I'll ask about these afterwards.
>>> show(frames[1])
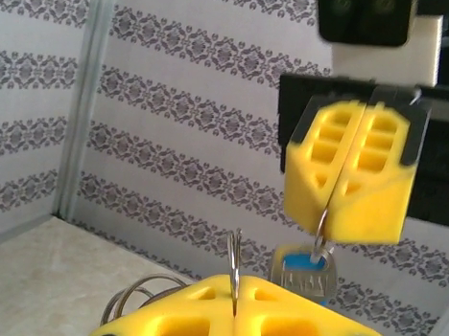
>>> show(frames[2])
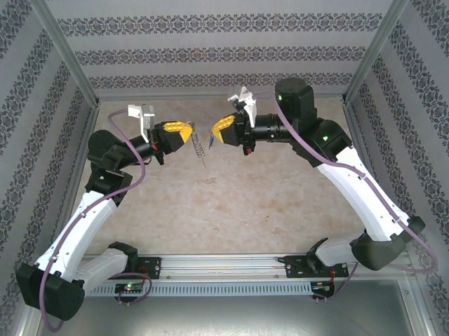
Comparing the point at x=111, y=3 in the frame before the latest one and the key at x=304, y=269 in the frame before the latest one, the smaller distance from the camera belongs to the key at x=304, y=269 in the frame before the latest one.
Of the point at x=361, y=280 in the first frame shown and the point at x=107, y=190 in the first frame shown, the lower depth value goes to the point at x=361, y=280 in the first frame shown.
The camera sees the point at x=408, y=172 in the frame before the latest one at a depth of 14 centimetres.
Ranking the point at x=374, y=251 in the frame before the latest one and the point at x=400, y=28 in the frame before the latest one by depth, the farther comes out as the point at x=374, y=251 in the frame before the latest one.
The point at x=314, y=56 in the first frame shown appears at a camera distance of 72 centimetres.
